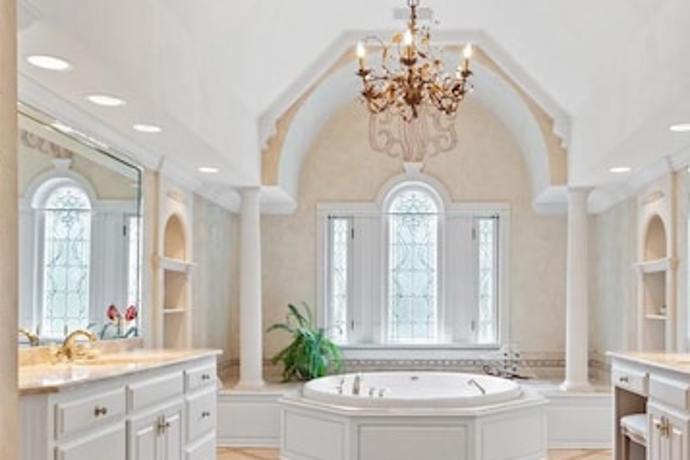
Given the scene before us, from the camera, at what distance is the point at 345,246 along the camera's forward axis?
714 cm

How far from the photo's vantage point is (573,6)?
4268mm

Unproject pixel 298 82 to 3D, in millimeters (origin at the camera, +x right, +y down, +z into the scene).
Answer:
(-369, -1216, 5921)

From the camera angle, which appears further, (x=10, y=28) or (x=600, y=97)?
(x=600, y=97)

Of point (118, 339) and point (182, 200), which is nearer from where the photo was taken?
point (118, 339)

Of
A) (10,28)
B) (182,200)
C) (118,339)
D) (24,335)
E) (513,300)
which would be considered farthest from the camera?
(513,300)

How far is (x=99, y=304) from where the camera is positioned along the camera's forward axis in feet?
13.9

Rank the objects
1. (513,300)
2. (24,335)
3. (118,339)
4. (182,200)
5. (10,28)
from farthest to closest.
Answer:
(513,300)
(182,200)
(118,339)
(24,335)
(10,28)

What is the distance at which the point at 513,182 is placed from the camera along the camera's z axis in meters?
6.97

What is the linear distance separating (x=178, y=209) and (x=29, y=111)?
195 centimetres

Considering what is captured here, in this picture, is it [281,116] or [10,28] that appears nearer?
[10,28]

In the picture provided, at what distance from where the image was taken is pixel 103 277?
4263 millimetres

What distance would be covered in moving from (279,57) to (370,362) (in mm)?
3126

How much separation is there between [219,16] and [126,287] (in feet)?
5.93

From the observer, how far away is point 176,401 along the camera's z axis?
377 centimetres

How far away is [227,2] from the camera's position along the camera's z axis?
4.18 meters

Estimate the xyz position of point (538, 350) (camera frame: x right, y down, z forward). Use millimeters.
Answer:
(1979, 1236, 6757)

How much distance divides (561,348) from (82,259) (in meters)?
4.68

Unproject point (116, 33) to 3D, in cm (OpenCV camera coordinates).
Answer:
(-100, -86, 325)

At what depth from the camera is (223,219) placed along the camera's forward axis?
685cm

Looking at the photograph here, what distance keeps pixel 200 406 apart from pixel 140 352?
55 centimetres

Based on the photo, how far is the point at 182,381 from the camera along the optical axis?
3880 millimetres

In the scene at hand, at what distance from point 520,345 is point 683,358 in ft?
9.91
